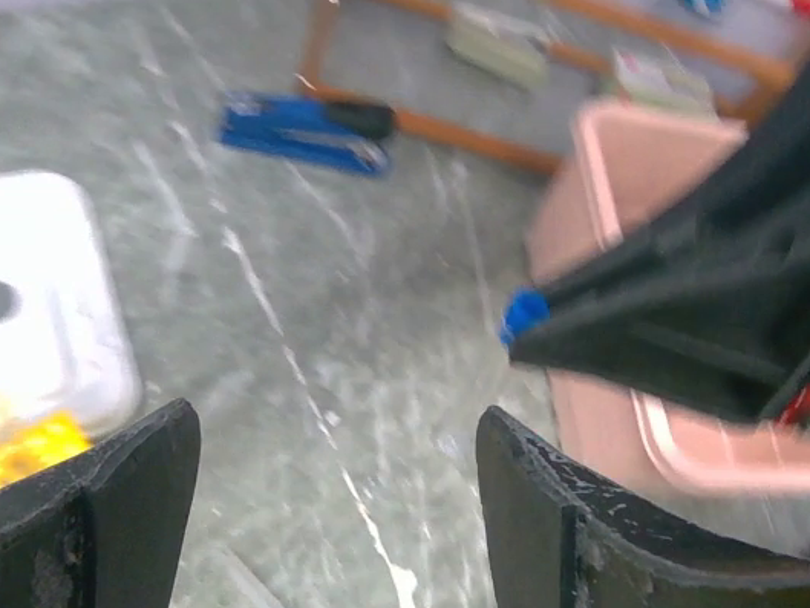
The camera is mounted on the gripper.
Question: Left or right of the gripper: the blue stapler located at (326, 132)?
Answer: left

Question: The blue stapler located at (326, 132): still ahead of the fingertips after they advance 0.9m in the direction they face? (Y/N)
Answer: N

